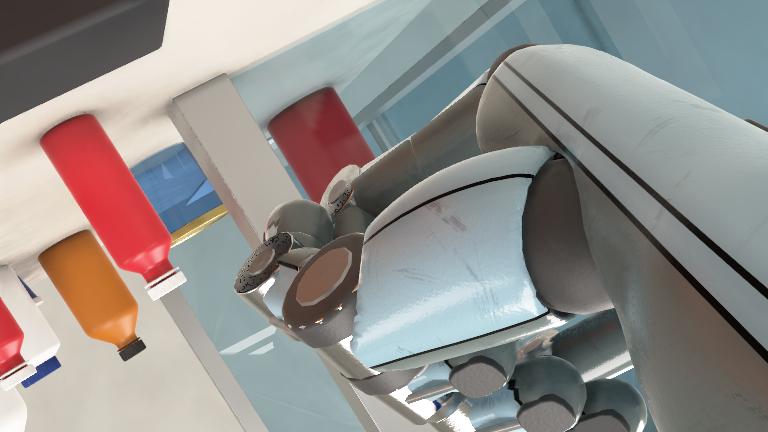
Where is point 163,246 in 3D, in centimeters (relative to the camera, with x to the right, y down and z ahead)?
(-14.7, 2.0, 48.1)

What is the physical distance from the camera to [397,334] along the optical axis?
122 mm

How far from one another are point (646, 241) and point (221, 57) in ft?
1.649

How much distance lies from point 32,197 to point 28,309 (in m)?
0.288

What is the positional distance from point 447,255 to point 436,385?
5.1 cm

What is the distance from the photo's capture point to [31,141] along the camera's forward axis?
0.471 meters

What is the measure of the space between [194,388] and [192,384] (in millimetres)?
16

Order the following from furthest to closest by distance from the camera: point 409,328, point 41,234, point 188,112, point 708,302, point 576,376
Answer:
point 41,234 → point 188,112 → point 576,376 → point 409,328 → point 708,302

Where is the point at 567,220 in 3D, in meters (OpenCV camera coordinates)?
(0.026, 0.001, 0.104)

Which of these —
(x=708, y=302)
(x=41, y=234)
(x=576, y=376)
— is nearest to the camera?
(x=708, y=302)

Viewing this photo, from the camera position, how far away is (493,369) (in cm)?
14.1

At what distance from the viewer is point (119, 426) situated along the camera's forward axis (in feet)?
8.253

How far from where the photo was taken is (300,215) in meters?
0.178

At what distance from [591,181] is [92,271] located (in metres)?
0.942

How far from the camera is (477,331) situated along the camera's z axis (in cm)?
11.6

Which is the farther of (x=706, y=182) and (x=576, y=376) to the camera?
(x=576, y=376)

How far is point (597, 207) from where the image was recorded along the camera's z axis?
0.317 feet

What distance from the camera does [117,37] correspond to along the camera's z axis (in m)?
0.153

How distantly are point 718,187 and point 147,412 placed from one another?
2.715 m

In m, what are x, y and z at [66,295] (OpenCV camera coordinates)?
(-0.414, 0.104, 0.943)

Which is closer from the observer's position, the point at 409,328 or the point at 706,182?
the point at 706,182

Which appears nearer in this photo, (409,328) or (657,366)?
(657,366)

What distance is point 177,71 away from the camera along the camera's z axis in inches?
20.19
